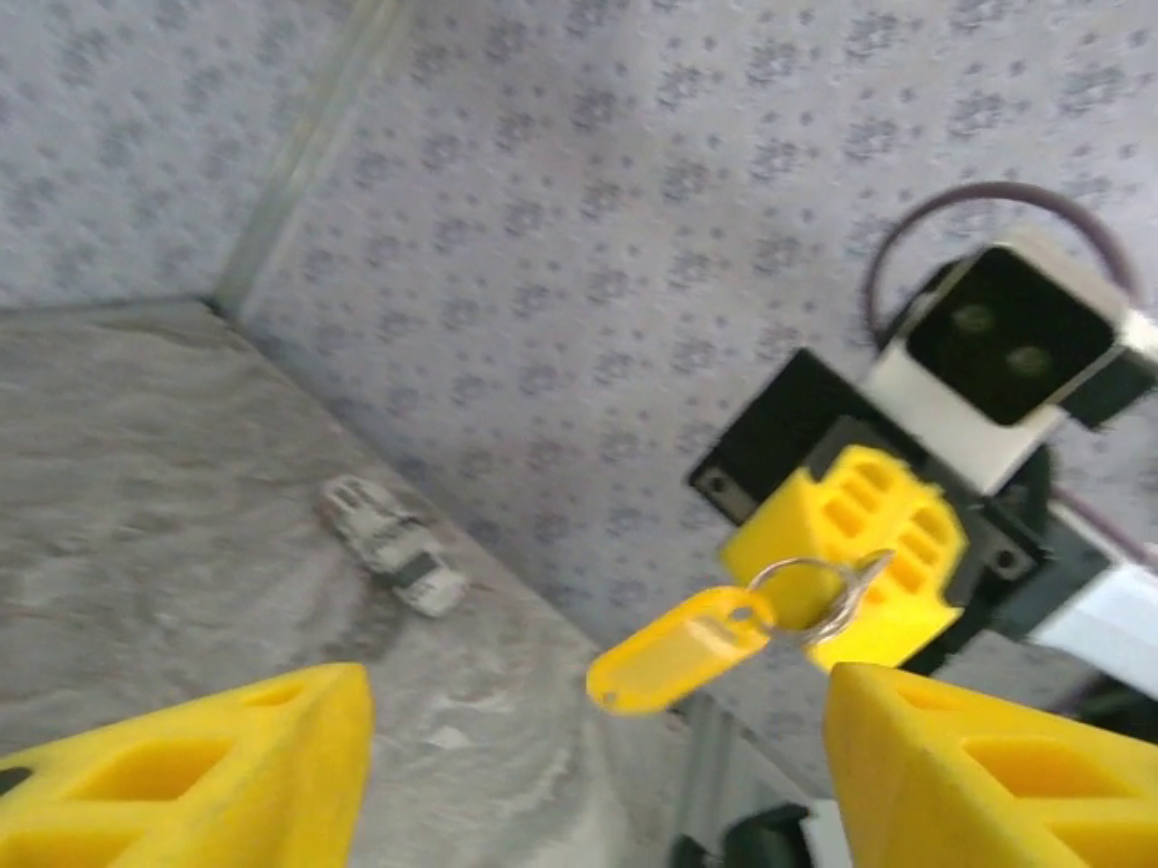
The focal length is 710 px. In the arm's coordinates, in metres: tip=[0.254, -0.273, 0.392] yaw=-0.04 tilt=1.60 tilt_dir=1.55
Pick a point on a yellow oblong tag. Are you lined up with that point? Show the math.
Yellow oblong tag: at (683, 653)
Going straight down, the gripper lands: below the picture
Offset right in the picture ≈ 0.037 m
Offset up in the picture ≈ 0.053 m
Picture right, in the arm's axes = (cos(yaw), sin(yaw)) = (cos(-0.04), sin(-0.04)) = (0.999, -0.040)
Picture up, in the arm's axes = (-sin(yaw), cos(yaw)) = (0.040, 0.999)
Move = offset right × picture right + offset up × picture up = 0.037 × (0.999, -0.040) + 0.053 × (0.040, 0.999) = (0.039, 0.051) m
New position = tip + move = (0.254, -0.273) + (0.039, 0.051) = (0.293, -0.222) m
Distance to move = √(0.039² + 0.051²) = 0.064 m
Lined up (within 0.02 m)? 0.064 ≥ 0.02, so no
